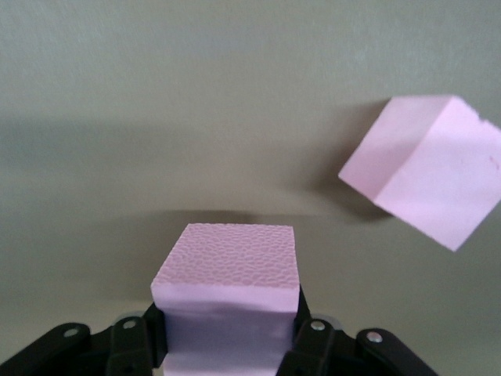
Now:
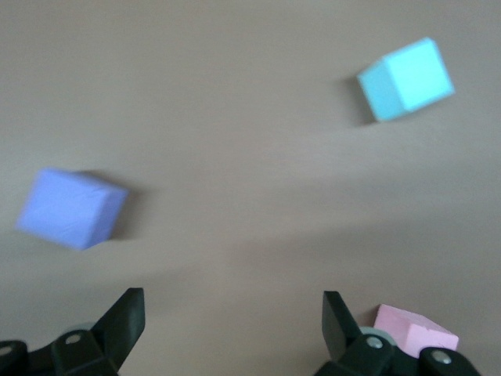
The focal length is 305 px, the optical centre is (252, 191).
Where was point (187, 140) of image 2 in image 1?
out of view
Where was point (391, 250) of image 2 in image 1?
out of view
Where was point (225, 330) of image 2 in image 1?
[92, 47]
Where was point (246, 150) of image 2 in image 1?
out of view
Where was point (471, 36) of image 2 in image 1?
out of view
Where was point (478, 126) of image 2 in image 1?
out of view
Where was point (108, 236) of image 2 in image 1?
out of view
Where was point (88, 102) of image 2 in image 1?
out of view
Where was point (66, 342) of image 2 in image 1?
on the gripper
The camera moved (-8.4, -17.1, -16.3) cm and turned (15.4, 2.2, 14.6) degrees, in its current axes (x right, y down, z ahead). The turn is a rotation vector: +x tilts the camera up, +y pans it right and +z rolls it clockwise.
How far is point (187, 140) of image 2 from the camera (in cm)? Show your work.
In image 1: out of view, so can't triangulate
Depth ≈ 34.9 cm
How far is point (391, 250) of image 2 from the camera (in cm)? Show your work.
In image 1: out of view, so can't triangulate
Depth ≈ 38.0 cm
